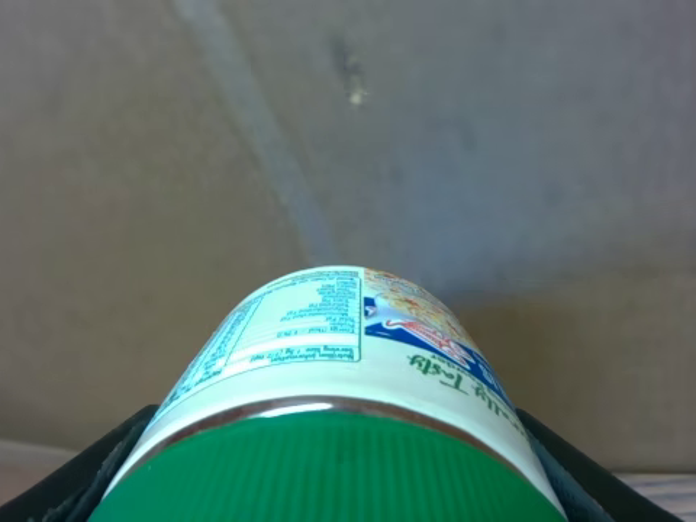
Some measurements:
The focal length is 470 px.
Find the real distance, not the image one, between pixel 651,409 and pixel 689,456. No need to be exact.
0.04 m.
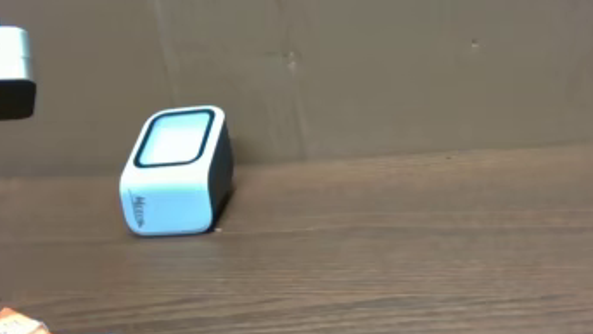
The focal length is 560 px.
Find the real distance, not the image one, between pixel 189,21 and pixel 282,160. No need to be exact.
0.19 m.
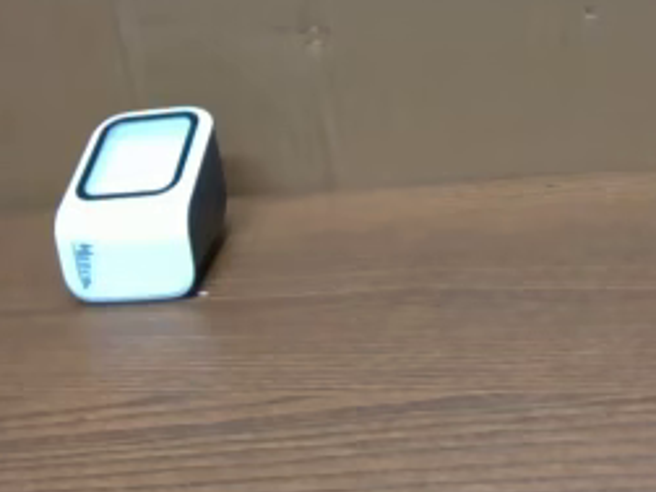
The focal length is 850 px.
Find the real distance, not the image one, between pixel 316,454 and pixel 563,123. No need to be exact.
0.32 m.
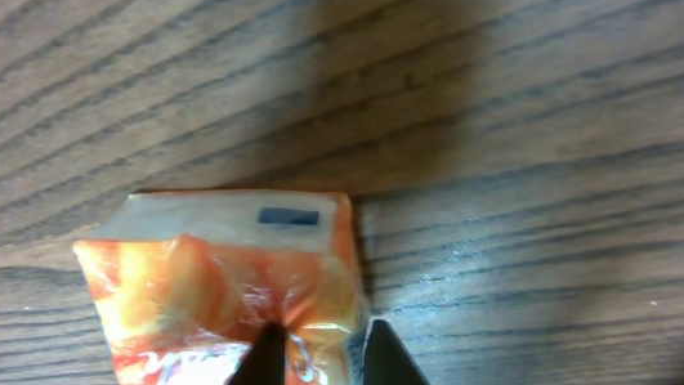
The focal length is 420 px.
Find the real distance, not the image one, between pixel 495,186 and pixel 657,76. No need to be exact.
0.03 m.
